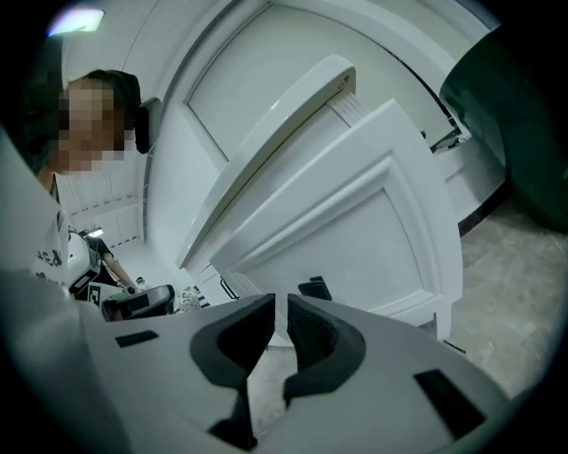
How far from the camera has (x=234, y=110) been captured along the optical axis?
34.35 inches

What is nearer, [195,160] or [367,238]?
[367,238]

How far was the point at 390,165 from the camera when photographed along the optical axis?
16.8 centimetres

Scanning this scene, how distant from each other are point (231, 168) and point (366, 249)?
1.044 feet

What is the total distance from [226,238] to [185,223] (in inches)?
55.10

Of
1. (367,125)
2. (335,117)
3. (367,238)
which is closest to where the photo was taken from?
(367,125)

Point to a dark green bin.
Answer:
[516, 106]

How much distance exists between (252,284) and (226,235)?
17.8 cm

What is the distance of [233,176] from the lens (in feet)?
0.854

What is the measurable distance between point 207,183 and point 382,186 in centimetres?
118.4

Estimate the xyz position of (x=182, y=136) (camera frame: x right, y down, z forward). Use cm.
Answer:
(-99.0, -91.0, 98.6)

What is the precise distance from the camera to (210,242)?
43.4cm

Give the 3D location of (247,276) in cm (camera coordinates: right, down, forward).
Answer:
(-11.4, 15.6, 41.2)

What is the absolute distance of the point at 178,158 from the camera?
1.099 m

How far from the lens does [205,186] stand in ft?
3.391

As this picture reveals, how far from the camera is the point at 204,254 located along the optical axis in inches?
19.18

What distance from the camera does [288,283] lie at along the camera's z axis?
34.7 centimetres

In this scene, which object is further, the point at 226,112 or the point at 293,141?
the point at 226,112
